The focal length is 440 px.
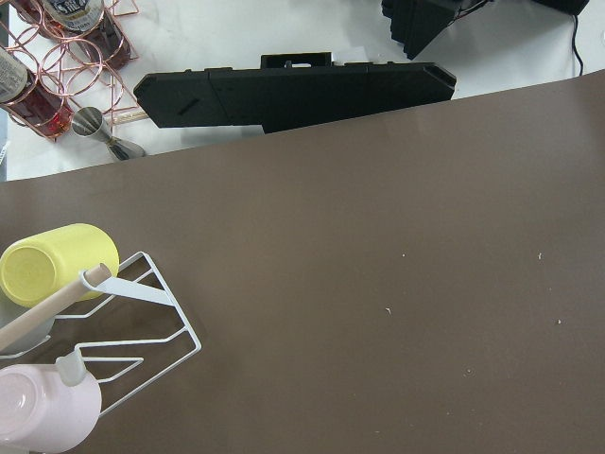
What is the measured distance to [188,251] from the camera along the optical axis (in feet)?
1.68

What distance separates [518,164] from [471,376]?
24.6 centimetres

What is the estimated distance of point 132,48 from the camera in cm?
70.0

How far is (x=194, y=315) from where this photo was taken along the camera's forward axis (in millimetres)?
494

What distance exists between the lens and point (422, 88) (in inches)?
20.69

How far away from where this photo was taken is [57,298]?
1.079 feet

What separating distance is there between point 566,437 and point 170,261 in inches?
17.99

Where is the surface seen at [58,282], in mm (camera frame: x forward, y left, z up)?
(353, 197, -42)

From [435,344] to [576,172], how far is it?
0.26 m

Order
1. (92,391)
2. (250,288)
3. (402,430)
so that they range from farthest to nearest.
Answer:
(250,288) > (402,430) > (92,391)

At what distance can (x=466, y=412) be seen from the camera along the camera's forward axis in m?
0.45

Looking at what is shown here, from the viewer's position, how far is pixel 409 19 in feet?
1.99

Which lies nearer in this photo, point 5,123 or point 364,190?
point 364,190

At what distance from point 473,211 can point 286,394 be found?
28.9 cm

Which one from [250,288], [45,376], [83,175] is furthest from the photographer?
[83,175]

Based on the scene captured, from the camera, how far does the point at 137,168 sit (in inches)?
21.40

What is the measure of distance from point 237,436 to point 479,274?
311 millimetres

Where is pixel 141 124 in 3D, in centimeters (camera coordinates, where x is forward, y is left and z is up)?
(67.3, 24.7, 16.1)

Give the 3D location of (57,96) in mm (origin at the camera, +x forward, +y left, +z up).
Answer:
(630, 353, 191)

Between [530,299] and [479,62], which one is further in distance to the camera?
[479,62]

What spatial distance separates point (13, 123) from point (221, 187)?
395mm

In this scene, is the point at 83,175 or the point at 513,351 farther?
the point at 83,175

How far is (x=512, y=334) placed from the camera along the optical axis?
46.4cm
